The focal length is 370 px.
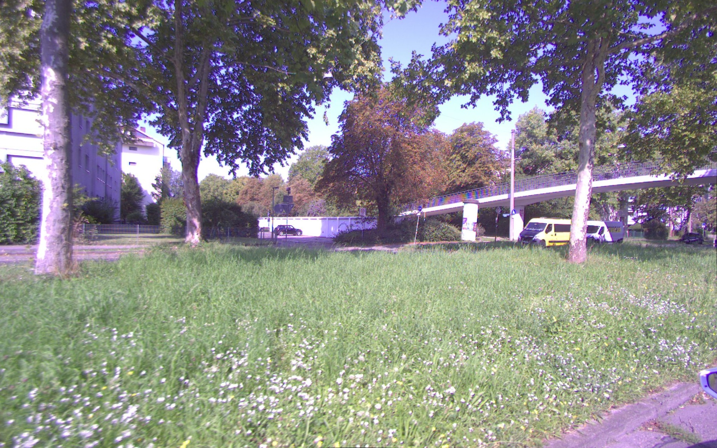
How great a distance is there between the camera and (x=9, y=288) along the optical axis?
427cm

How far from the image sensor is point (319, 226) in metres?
48.2

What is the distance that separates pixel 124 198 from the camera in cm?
6896

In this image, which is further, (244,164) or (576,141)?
(244,164)

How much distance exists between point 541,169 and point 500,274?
47802 mm

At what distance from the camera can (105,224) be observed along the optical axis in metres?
29.2

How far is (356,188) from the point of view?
34.8 m

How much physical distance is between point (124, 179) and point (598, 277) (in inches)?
2945

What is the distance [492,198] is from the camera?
42.7 metres

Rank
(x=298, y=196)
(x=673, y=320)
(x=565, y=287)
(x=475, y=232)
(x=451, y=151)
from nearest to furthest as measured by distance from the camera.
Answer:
(x=673, y=320) → (x=565, y=287) → (x=475, y=232) → (x=451, y=151) → (x=298, y=196)

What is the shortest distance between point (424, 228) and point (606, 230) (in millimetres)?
18300

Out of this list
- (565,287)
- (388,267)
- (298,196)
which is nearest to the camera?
(565,287)

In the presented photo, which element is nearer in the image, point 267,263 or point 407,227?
point 267,263

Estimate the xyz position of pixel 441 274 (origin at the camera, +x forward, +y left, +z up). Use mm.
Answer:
(6398, -1397, -806)

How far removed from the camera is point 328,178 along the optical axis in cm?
3081

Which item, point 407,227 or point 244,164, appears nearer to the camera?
point 244,164

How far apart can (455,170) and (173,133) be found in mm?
37751

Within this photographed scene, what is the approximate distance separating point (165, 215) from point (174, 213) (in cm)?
69

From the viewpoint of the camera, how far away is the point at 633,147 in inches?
749

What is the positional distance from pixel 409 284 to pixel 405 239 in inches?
1021

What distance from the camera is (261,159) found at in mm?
25416

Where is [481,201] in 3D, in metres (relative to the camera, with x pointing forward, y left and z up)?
(44.25, -14.51, 2.95)

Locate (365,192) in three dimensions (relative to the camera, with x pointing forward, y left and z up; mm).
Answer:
(29715, -294, 2626)
